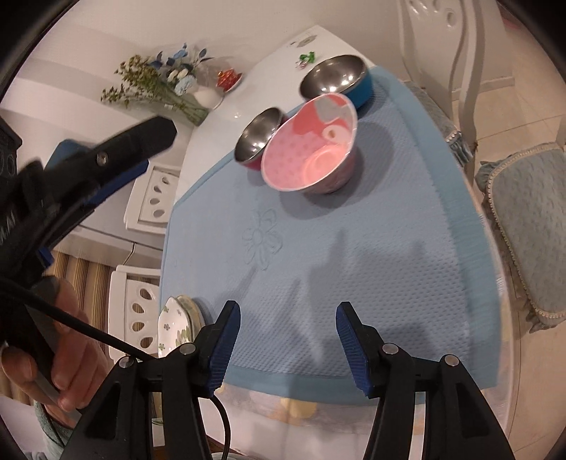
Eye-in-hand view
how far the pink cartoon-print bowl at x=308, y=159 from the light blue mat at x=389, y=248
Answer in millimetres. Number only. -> 182
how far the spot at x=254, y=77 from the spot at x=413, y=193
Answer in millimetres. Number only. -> 779
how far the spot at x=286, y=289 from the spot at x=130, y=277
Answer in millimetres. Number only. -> 677
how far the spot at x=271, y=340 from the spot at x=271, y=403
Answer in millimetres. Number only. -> 98
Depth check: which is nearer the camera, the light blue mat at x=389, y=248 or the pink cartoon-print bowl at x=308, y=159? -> light blue mat
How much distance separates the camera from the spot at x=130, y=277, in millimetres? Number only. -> 652
